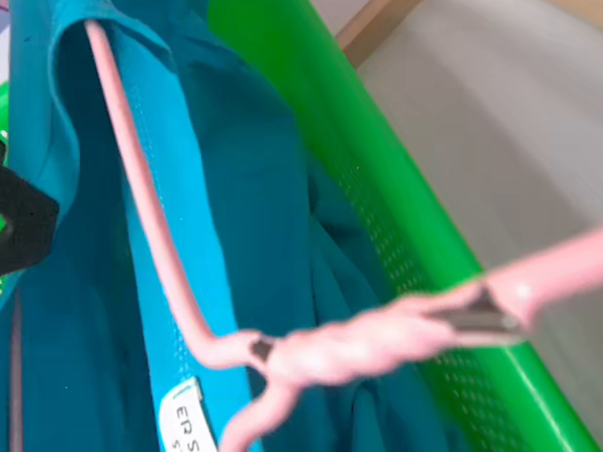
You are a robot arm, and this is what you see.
point (473, 132) camera range ... 0.351 m
point (579, 104) z distance from camera ... 0.339 m
point (226, 450) depth value ... 0.092 m
farther from camera (point (112, 19) vs point (465, 82)) ... point (465, 82)
true distance point (579, 104) to point (465, 82) ... 0.061 m
depth reading for point (381, 2) ... 0.378 m
